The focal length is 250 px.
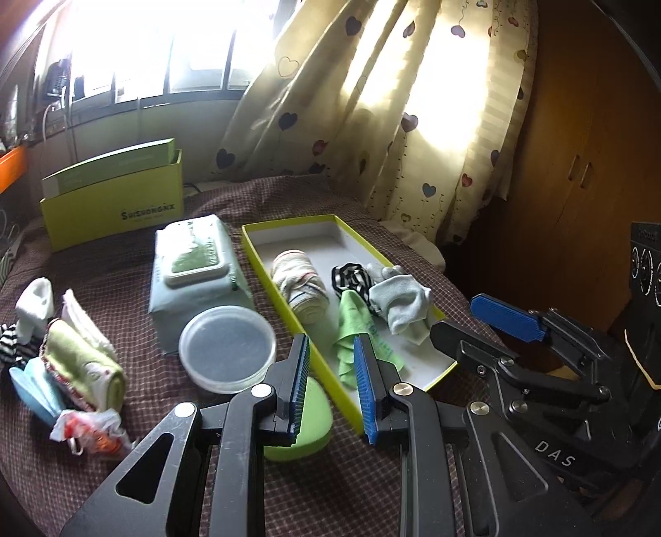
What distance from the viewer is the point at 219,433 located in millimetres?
63

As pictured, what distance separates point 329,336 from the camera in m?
0.255

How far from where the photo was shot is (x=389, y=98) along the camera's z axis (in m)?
0.520

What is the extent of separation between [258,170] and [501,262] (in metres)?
0.920

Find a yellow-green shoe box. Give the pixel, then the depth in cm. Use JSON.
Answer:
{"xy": [115, 207], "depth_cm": 28.1}

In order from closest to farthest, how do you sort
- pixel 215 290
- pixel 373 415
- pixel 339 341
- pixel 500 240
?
pixel 373 415
pixel 215 290
pixel 339 341
pixel 500 240

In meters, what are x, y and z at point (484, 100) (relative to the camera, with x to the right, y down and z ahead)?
(0.531, -0.598, 0.582)

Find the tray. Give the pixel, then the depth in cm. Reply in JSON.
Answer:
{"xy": [288, 285], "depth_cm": 24.5}

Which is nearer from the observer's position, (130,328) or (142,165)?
(130,328)

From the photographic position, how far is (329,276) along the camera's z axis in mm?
333

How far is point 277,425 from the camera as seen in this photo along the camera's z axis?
67mm

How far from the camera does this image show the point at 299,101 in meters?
0.452

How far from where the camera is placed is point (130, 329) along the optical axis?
206 mm

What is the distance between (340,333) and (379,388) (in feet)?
0.522

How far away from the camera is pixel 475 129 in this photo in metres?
0.662

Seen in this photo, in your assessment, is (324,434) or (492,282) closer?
(324,434)

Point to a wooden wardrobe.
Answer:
[586,157]

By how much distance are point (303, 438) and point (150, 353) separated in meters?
0.171

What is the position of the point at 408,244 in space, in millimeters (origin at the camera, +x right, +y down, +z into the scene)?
(235, -95, 717)

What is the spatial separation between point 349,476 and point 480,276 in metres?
1.011
